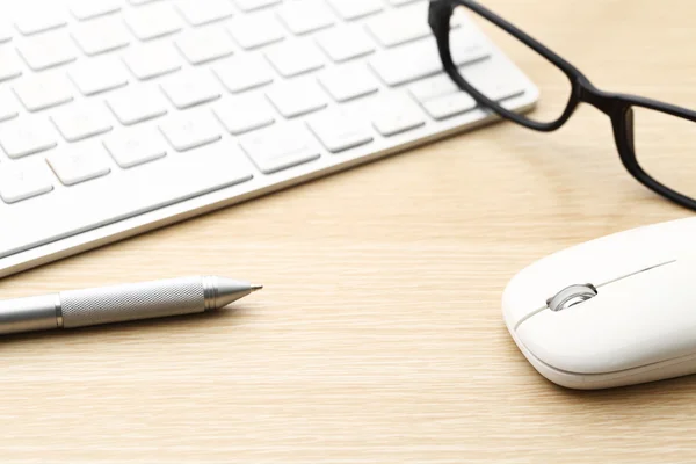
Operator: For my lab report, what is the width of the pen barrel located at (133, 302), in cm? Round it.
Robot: 1 cm.
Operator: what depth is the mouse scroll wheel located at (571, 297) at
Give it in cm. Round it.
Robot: 39 cm.
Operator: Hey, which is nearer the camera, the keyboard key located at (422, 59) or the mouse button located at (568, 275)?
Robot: The mouse button.
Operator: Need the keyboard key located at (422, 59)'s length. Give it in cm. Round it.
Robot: 4 cm.
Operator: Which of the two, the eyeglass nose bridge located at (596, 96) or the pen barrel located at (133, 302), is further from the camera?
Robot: The eyeglass nose bridge.
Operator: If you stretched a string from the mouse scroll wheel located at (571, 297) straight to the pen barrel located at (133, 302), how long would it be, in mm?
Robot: 123 mm.
